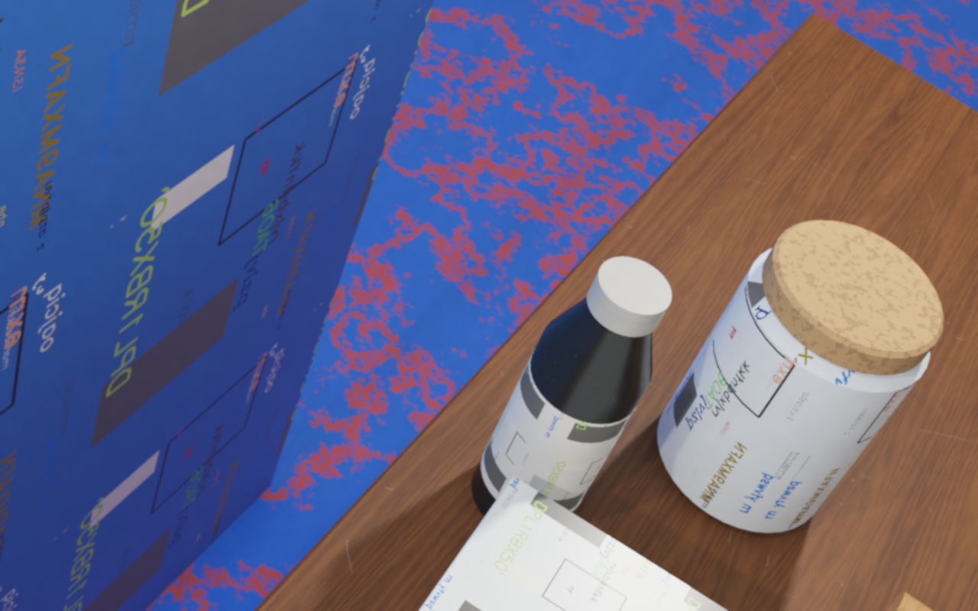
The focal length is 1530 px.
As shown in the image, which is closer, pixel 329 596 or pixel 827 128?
pixel 329 596

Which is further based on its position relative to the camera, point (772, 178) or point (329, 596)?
point (772, 178)

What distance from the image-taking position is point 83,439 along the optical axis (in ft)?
3.660

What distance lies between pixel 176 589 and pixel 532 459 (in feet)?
3.316

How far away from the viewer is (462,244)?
6.669ft

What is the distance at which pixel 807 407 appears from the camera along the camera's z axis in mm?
640

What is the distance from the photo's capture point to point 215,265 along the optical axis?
3.739 ft

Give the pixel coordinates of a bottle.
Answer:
(578, 389)

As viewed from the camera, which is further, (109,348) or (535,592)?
(109,348)

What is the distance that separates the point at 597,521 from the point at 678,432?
0.056 m

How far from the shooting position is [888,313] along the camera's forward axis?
63.6 centimetres

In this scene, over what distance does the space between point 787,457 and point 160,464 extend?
2.508ft

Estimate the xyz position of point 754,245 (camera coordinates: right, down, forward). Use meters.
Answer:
(0.148, -0.033, 0.852)

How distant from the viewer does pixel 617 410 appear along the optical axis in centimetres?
60.5

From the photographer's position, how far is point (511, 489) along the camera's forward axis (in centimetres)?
60.2

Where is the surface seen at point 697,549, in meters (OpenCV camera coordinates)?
(0.094, 0.110, 0.691)

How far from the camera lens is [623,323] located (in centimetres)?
57.9

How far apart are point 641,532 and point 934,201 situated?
360 millimetres
